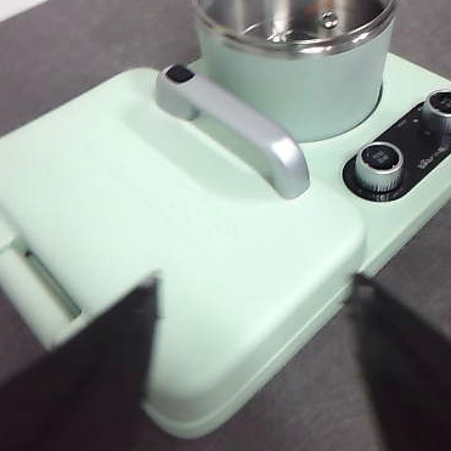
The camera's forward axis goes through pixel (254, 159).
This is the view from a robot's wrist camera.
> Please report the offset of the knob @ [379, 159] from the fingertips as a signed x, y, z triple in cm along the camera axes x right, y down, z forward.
(8.7, -2.9, 26.7)
